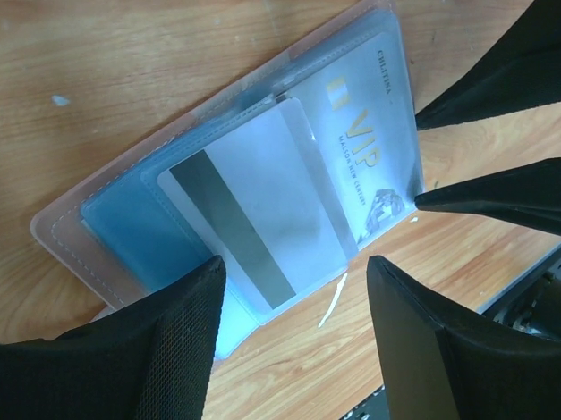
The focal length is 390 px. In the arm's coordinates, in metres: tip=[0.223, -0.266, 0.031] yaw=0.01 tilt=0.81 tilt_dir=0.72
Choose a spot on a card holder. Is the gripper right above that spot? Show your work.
Card holder: at (120, 227)
Going straight down, the gripper lands at: (278, 247)
Error right in the picture: about -0.056 m
Error up in the picture: about 0.022 m
Picture right, in the arm's axes = (cos(yaw), sin(yaw)) = (cos(0.01), sin(0.01)) = (1.000, 0.010)
Picture up, in the arm's axes = (-sin(yaw), cos(yaw)) = (-0.010, 1.000)
Move = error right * picture right + error up * picture up = -0.056 * (1.000, 0.010) + 0.022 * (-0.010, 1.000) = (-0.056, 0.021) m
Goal = tip + move = (0.223, -0.266) + (-0.056, 0.021) = (0.167, -0.245) m
Length of the move = sqrt((-0.056)^2 + 0.021^2) = 0.060 m
Lined up (within 0.02 m)? 0.060 >= 0.02, so no
